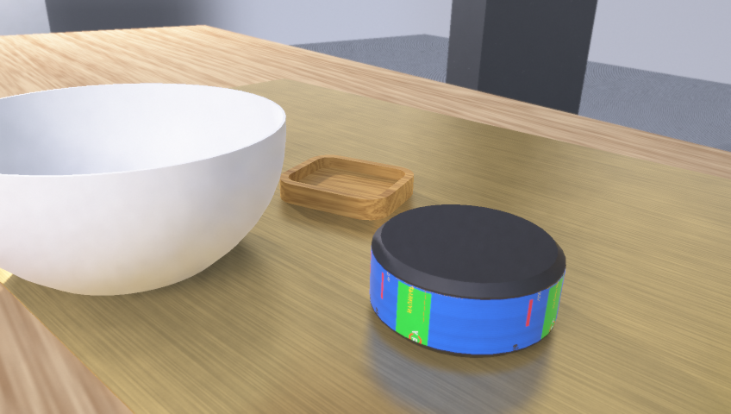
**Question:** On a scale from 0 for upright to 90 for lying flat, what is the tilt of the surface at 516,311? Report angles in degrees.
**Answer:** 0

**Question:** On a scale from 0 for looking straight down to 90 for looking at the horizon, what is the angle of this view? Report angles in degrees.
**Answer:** 67

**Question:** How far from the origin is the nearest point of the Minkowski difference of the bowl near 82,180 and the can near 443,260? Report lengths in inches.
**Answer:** 2.2

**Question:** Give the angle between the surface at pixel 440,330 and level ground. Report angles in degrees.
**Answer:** 90

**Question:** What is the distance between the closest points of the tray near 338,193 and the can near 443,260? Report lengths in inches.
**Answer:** 2.3

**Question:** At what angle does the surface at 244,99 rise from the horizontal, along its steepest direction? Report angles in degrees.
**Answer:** 89

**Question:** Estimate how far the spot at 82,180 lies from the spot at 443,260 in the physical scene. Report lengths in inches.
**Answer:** 5.6

